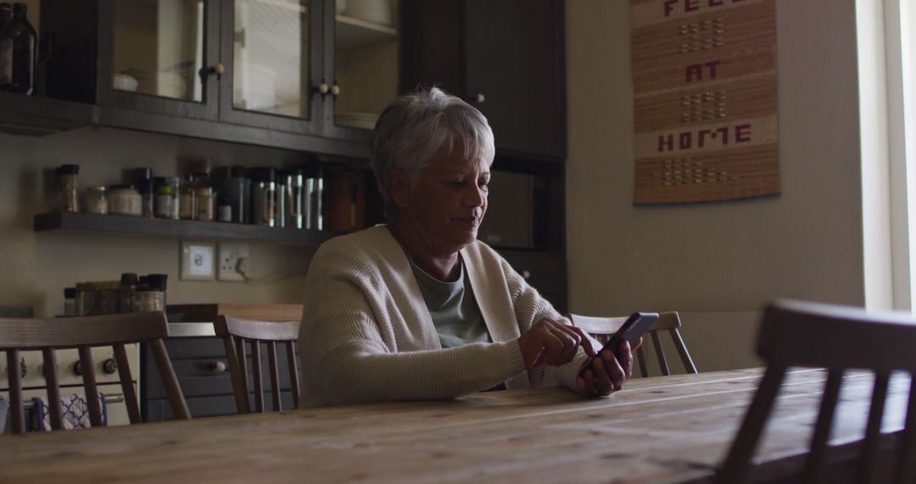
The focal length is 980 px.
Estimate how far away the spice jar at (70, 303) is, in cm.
284.6
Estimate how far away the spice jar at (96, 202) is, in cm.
291.3
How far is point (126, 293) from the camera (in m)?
2.832
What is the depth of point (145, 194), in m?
3.004
